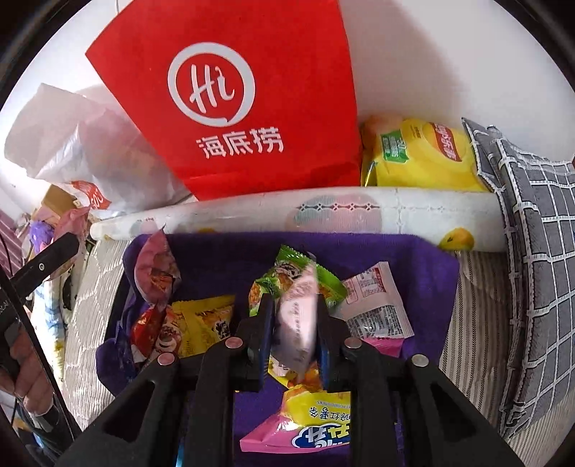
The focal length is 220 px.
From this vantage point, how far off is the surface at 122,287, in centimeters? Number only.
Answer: 21.9
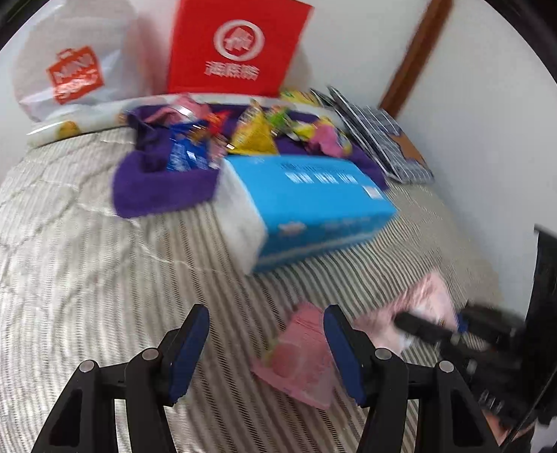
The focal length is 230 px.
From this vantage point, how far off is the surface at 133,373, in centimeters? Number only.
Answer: 5.3
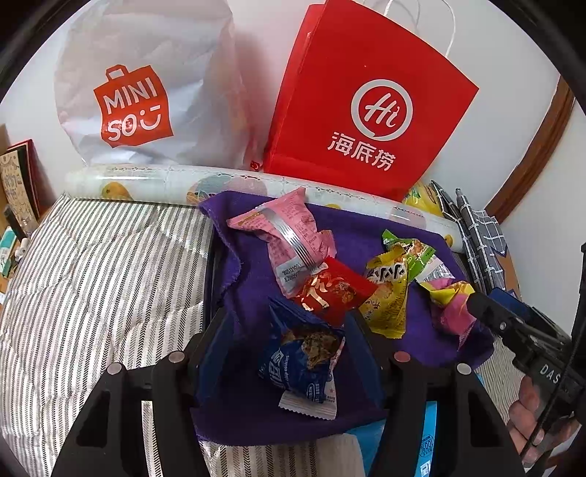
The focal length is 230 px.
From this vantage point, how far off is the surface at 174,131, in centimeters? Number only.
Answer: 18.2
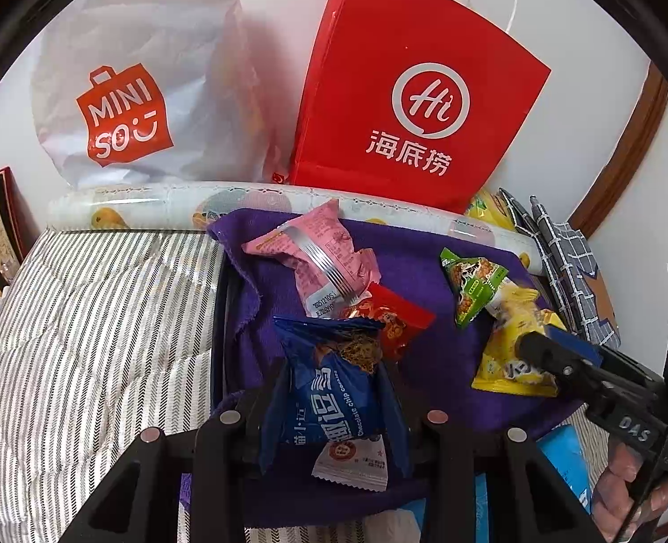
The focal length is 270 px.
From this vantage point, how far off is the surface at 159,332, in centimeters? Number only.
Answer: 15.5
